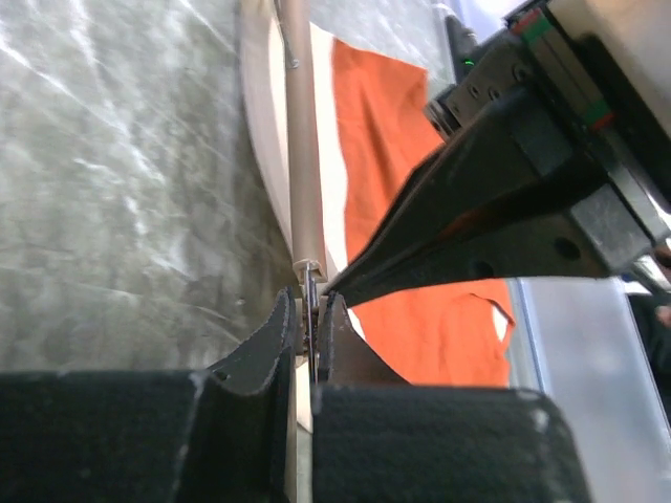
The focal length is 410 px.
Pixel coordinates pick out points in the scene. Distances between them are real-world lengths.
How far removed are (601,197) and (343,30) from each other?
0.327 m

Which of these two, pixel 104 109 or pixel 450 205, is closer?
pixel 450 205

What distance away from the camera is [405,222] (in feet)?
0.462

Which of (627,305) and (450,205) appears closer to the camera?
(450,205)

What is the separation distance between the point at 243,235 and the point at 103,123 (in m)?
0.082

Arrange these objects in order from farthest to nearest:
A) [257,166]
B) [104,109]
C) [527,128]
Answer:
[257,166] > [104,109] > [527,128]

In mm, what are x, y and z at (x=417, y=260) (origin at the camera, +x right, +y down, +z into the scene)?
(30, 2, 146)

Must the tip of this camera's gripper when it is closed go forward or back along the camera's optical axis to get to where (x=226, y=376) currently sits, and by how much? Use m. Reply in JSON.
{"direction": "back", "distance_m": 0.074}

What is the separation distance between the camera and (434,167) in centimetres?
12.6

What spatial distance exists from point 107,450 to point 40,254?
15.2 cm

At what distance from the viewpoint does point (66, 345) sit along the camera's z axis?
0.482 ft

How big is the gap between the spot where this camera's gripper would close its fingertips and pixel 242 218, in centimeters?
9.0

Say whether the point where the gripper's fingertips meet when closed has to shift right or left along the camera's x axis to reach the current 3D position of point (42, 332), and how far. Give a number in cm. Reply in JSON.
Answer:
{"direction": "left", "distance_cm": 9.7}

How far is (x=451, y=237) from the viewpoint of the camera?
0.444ft

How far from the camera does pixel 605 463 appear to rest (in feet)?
1.480

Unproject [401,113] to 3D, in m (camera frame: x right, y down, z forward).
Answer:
(0.061, -0.128, 0.374)

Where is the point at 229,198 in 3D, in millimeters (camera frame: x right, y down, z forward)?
(-56, -29, 217)

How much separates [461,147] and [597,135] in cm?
3.1

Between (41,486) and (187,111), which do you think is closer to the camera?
(41,486)

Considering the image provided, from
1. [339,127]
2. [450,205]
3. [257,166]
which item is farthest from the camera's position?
[339,127]

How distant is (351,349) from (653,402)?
81.6 centimetres

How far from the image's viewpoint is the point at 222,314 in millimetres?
194

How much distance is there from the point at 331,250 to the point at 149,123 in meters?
0.122

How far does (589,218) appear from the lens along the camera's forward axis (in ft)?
0.308

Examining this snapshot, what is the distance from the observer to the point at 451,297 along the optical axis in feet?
1.085

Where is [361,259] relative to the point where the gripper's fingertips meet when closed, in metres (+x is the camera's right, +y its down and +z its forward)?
(0.017, -0.016, 0.013)

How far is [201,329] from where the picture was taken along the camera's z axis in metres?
0.184
